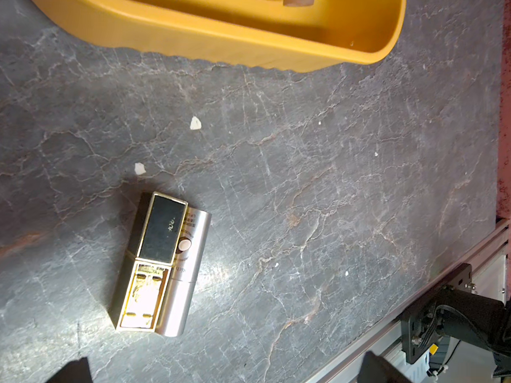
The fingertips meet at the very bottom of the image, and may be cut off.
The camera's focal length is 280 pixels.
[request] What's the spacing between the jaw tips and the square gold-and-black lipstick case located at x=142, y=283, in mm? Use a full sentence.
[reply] The distance from the fingertips to the square gold-and-black lipstick case located at x=142, y=283 is 83 mm.
